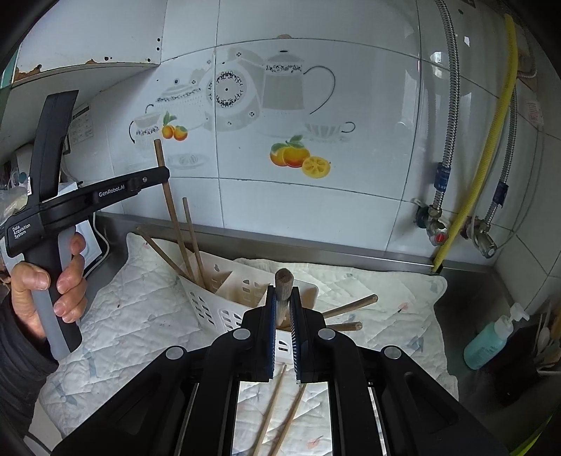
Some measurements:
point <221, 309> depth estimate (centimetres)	27
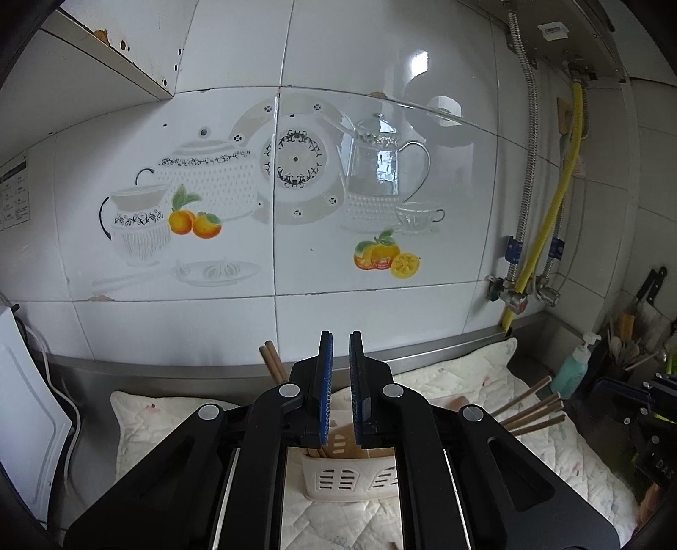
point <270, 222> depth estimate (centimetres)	29
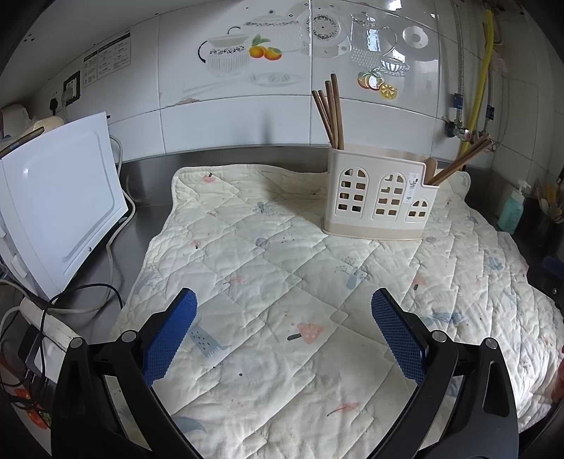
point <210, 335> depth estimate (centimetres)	20
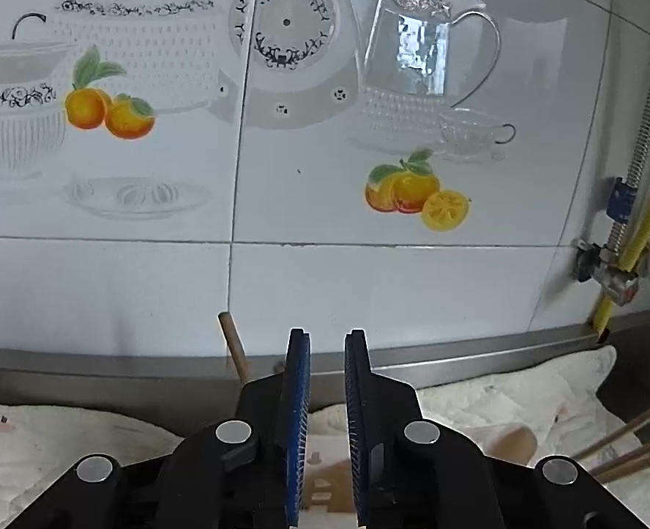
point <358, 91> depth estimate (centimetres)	31
